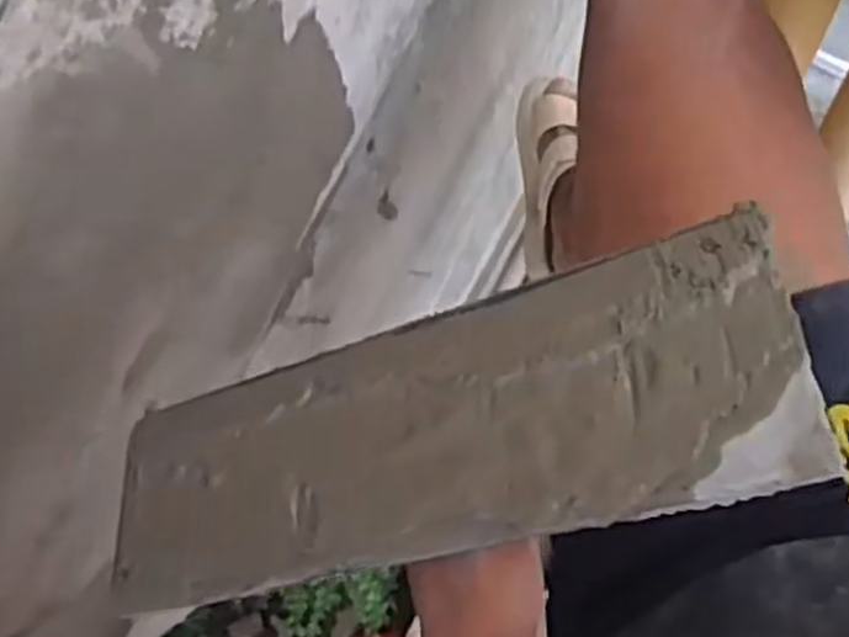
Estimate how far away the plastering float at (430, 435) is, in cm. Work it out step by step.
Endpoints: (111, 569), (809, 352)
Physical size ≈ 31.2 cm
Apparent size = √((809 − 111)² + (569 − 352)²) = 731 px
Focal length ≈ 980 px
Depth = focal length × physical size / apparent size = 980 × 31.2 / 731 = 41.8 cm
